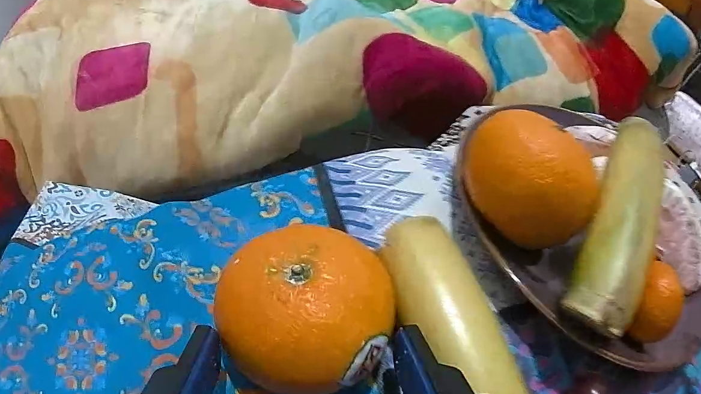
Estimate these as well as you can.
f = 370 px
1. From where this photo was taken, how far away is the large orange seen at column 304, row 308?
10.7cm
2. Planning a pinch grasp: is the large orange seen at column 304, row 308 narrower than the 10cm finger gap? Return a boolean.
true
